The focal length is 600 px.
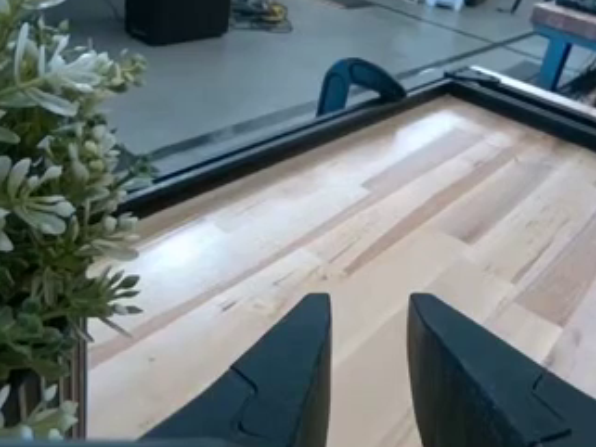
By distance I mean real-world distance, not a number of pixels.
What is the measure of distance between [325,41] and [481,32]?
1.608m

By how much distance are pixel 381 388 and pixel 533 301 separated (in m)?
0.157

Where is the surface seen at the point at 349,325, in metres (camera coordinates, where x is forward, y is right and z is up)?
(0.375, 0.033, -0.064)

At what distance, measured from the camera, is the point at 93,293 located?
13.4 cm

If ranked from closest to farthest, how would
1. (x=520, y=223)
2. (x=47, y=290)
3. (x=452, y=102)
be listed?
(x=47, y=290), (x=520, y=223), (x=452, y=102)

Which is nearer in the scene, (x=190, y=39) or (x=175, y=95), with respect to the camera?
(x=175, y=95)

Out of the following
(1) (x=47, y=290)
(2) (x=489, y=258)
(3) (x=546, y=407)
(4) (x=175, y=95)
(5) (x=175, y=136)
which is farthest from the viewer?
(4) (x=175, y=95)

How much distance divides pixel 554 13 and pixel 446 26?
136.85 inches

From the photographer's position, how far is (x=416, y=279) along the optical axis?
429mm

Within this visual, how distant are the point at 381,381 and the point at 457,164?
0.332 meters

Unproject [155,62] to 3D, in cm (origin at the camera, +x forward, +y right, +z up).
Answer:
(320.2, -75.3, 85.4)

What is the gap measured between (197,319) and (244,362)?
0.950 ft

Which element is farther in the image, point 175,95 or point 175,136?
point 175,95

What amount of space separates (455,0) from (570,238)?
16.772ft

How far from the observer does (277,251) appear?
42.9 cm

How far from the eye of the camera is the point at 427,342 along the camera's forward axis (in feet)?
0.293

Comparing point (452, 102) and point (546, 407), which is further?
point (452, 102)

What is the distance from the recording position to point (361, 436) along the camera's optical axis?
0.998 feet

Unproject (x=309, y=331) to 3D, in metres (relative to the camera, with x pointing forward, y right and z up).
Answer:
(0.087, 0.002, -0.016)

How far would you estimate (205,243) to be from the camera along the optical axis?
424 millimetres

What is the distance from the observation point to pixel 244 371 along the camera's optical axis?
0.074 m

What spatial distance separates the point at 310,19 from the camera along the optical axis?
4428 millimetres

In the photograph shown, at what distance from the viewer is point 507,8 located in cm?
532.0
